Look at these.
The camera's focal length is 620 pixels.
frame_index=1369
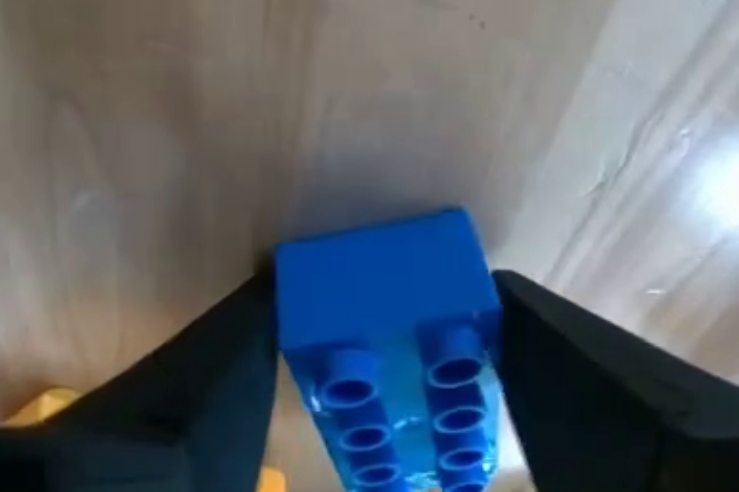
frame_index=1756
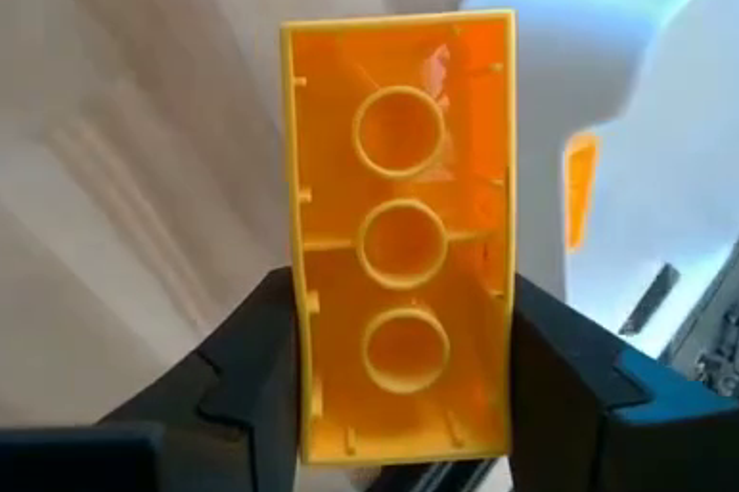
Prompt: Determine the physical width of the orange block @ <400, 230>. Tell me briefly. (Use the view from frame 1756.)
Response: 1.2 in or so.

